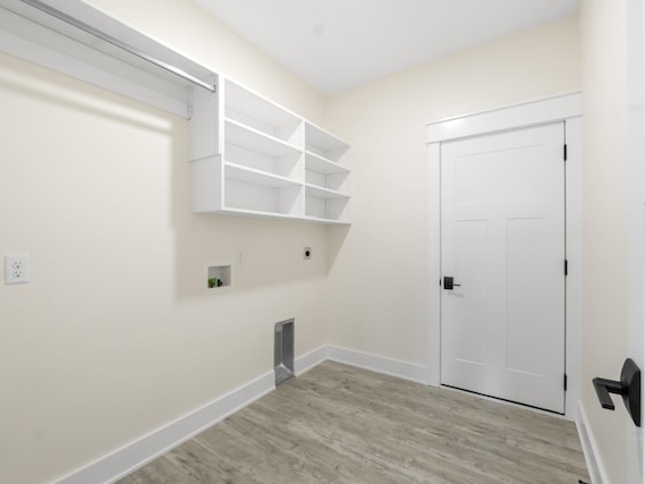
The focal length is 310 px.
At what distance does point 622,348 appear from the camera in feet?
3.77

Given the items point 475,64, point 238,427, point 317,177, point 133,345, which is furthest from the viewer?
point 317,177

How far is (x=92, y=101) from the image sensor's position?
1.58 m

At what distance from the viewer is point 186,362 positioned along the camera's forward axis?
2019 mm

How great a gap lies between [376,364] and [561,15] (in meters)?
3.12

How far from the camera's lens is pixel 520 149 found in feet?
7.81

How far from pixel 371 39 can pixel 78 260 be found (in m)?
2.48

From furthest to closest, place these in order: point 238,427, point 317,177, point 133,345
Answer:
point 317,177 > point 238,427 > point 133,345

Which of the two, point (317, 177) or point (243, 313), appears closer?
point (243, 313)

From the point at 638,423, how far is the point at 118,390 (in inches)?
81.8

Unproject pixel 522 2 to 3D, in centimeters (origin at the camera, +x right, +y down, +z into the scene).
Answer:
(132, -159, 208)

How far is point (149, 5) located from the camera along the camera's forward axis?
1798mm

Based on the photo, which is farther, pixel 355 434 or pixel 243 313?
pixel 243 313

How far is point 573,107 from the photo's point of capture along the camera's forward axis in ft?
7.12

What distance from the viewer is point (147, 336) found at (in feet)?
5.95

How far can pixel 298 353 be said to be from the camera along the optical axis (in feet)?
9.74

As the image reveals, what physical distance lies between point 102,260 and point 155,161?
64cm

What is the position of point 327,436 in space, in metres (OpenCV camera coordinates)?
(0.03, 1.27, 2.01)

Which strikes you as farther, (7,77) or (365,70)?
(365,70)

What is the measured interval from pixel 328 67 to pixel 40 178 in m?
2.34

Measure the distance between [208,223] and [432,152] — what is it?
76.6 inches

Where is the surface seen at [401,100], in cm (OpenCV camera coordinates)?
(73, -131, 288)

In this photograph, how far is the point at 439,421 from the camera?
7.18 ft
